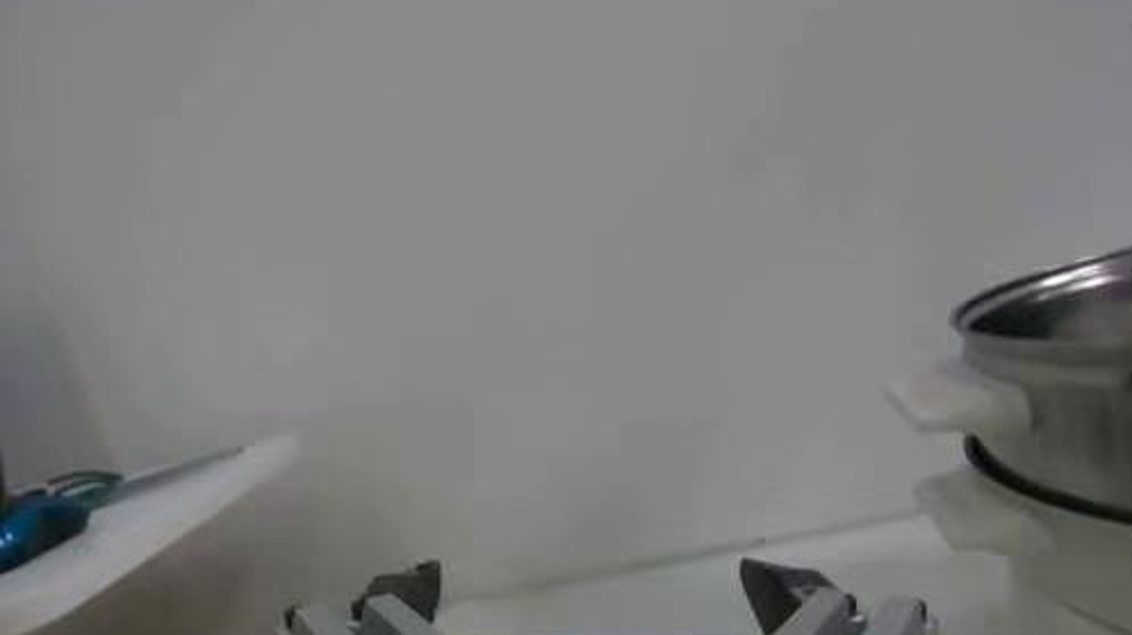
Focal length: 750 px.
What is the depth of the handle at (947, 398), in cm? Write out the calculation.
Physical size ≈ 6.3 cm
Edge pixels: (889, 398), (1026, 398)
Apparent size = 1026 - 889 = 137 px
Depth = focal length · physical size / apparent size = 750 · 6.3 / 137 = 34.5 cm
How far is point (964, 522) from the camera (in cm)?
35.4
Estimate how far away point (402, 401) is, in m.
0.71
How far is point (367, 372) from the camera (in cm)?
71.1
